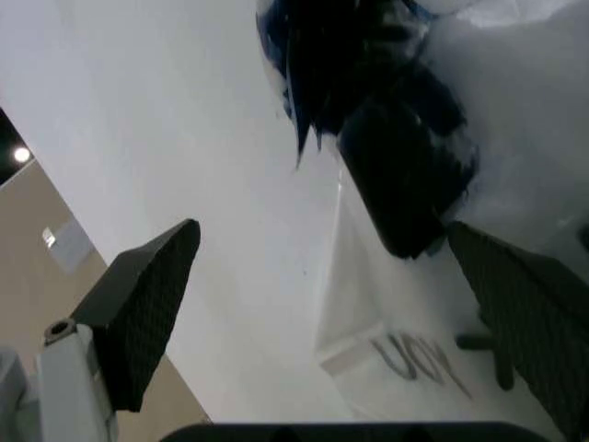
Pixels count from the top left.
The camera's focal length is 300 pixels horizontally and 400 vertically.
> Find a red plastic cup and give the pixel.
Not in frame.
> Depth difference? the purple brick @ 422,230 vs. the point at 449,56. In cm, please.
Not found.
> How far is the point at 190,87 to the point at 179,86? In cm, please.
1.6
